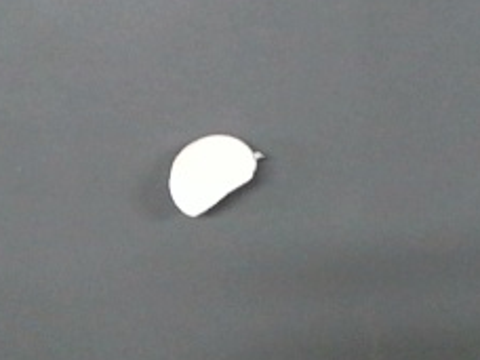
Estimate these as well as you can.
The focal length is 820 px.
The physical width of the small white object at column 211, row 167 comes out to 4.3 cm.
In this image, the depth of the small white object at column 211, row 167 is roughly 57.7 cm.
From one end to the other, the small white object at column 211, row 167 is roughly 6.4 cm.
